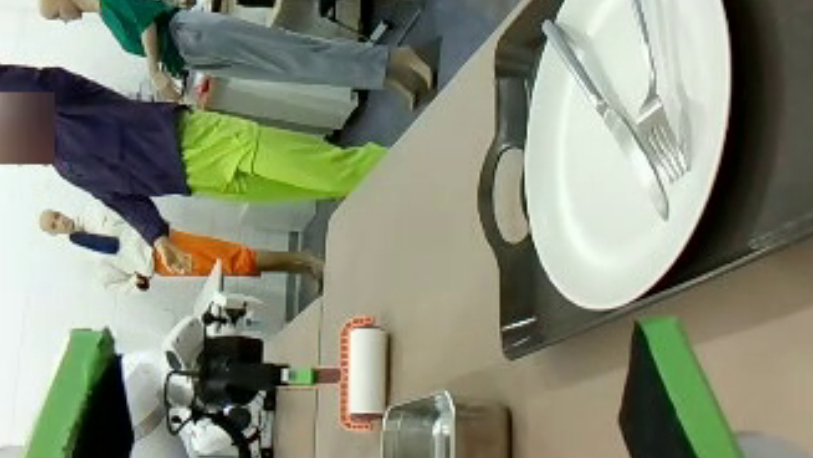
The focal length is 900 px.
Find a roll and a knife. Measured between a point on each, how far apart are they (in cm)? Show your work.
Roll: pixel (371, 342), depth ≈ 102.8 cm
Knife: pixel (635, 153), depth ≈ 57.7 cm
Difference across the image ≈ 30.4 cm
Depth difference = 102.8 - 57.7 = 45.1 cm
Straight-line distance = sqrt(difference across the image^2 + depth difference^2) = sqrt(30.4^2 + 45.1^2) = 54.4 cm
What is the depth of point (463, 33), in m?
3.277
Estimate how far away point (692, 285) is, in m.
0.481
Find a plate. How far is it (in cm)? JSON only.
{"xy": [602, 240], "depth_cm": 59.4}
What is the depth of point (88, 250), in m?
4.945
